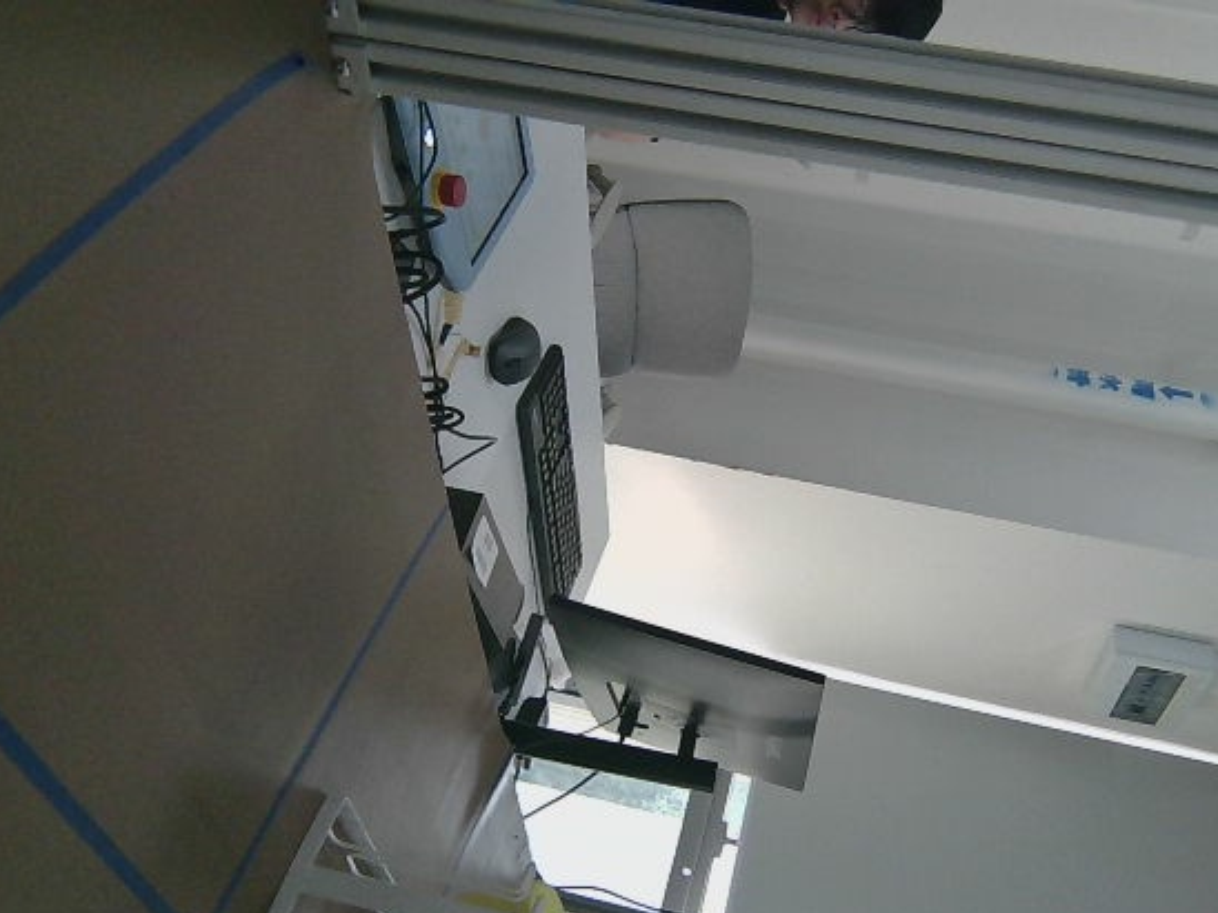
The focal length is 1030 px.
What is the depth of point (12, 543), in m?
0.421
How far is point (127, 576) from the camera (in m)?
0.482
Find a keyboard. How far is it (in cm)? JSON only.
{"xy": [543, 409], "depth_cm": 119.5}
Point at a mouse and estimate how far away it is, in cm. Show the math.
Pixel: (512, 349)
Edges: (514, 318), (514, 383)
Span in pixels = 383 − 318 = 65 px
Real span ≈ 6.6 cm
Distance = focal length × real span ÷ span in pixels = 1030 × 6.6 ÷ 65 = 104.6 cm
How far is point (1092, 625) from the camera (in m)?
2.645
